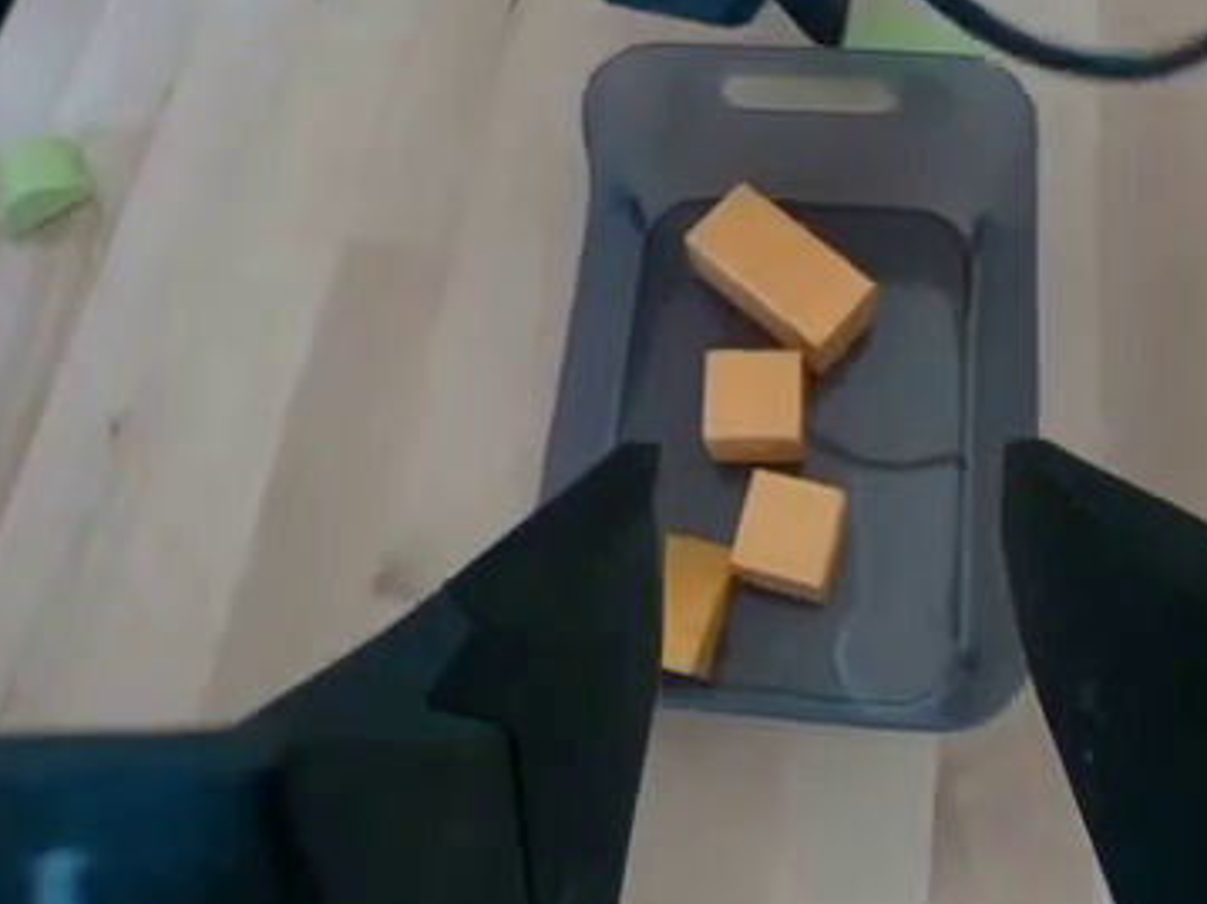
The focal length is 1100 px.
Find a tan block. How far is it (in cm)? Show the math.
Location: (785, 277)
Edges: (706, 215), (856, 335)
Apparent span = √((856 - 706)² + (335 - 215)²) = 192 px
Real span ≈ 6.4 cm
Distance from the camera = focal length · real span / apparent span = 1100 · 6.4 / 192 = 36.7 cm
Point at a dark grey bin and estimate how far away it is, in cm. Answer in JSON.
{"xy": [902, 176], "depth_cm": 39.4}
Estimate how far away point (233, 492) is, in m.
0.38
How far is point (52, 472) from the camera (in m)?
0.39
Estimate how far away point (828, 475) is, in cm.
36.2
